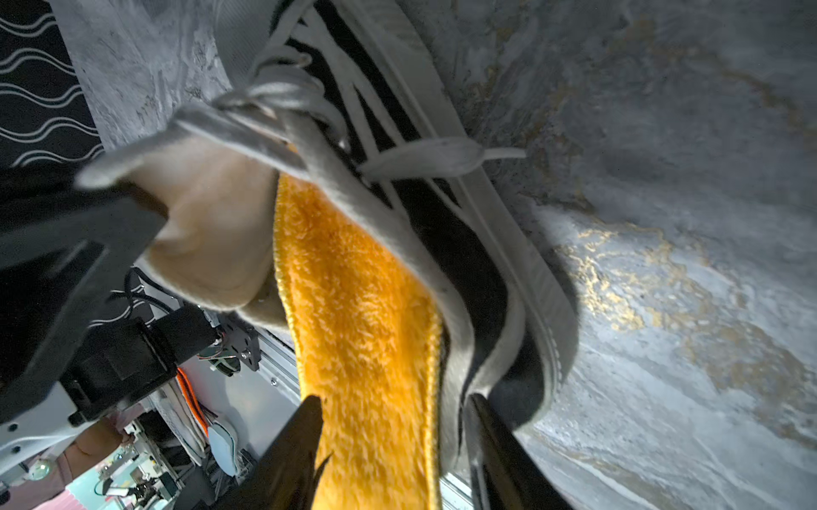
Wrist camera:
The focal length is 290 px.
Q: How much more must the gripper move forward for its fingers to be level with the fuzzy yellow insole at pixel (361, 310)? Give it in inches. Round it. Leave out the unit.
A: 1
